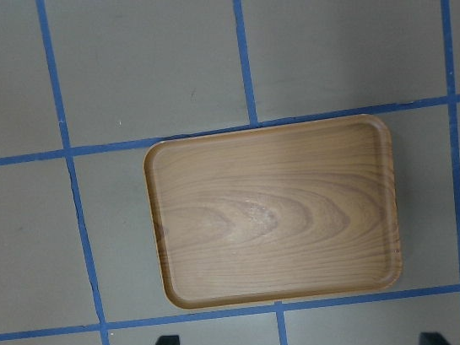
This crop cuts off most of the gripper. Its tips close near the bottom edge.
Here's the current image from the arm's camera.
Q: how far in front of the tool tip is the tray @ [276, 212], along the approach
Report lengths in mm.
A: 341
